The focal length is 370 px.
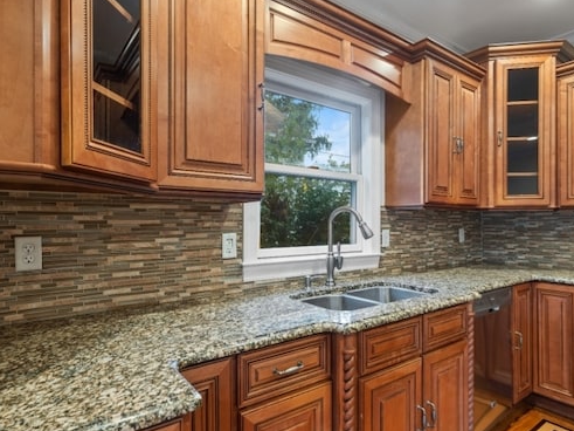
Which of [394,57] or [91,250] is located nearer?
[91,250]

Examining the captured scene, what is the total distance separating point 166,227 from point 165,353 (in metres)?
0.68

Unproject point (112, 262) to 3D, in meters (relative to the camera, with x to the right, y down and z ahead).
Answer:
(-0.68, 0.18, 1.45)

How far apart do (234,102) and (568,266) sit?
2.71 meters

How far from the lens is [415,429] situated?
4.95 feet

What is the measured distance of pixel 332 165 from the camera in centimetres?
226

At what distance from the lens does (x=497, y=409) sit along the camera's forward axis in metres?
2.13

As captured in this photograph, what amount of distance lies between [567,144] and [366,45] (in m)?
1.59

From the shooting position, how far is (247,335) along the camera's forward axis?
1147 mm

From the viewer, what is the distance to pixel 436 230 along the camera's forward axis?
2713 millimetres

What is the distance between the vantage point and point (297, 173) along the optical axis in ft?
6.79

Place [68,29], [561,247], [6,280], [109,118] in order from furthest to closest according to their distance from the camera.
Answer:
[561,247]
[6,280]
[109,118]
[68,29]

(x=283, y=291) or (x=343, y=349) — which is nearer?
(x=343, y=349)

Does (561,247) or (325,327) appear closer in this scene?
(325,327)

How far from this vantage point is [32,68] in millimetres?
789

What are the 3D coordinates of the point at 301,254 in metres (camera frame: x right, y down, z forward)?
(0.08, 0.22, 2.04)

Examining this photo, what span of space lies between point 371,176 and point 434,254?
0.84m

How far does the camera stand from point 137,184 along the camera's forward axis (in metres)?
1.13

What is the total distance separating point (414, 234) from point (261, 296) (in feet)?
4.38

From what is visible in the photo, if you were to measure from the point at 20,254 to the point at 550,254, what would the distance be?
3.26m

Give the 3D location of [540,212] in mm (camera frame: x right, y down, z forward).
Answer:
(1961, -22, 2767)

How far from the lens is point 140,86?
115 centimetres

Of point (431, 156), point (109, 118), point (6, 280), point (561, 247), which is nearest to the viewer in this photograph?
point (109, 118)
